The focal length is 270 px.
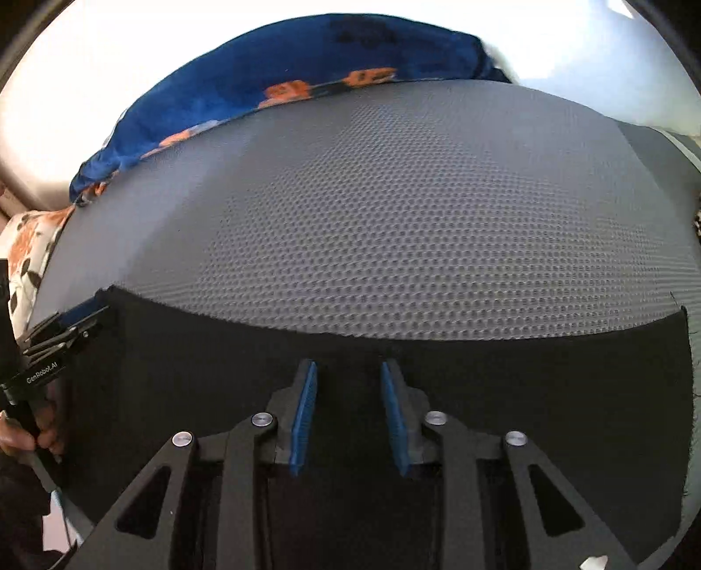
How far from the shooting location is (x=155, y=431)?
12.9cm

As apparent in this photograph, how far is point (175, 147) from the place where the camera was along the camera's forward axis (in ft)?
1.027

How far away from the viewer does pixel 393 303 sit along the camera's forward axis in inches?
5.84

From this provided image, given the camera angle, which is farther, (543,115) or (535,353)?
(543,115)

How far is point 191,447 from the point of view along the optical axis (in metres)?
0.059

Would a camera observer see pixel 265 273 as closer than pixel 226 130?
Yes

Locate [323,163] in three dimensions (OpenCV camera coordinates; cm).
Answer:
(-2.3, -10.3, 21.2)

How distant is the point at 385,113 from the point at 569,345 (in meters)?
0.255

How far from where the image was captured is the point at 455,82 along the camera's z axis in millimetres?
250

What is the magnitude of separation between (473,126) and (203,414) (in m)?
0.318

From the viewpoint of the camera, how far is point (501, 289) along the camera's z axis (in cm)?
13.9

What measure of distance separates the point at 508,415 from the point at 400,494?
0.066 meters

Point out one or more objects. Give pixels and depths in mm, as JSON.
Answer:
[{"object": "black pants", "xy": [504, 387], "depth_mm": 115}]

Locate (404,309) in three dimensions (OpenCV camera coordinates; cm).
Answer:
(3.0, 1.3, 14.6)

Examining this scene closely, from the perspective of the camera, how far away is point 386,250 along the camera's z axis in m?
0.165

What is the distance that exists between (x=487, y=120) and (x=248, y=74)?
27.5cm

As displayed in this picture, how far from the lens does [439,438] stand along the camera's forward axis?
2.64 inches

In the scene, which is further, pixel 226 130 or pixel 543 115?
pixel 226 130
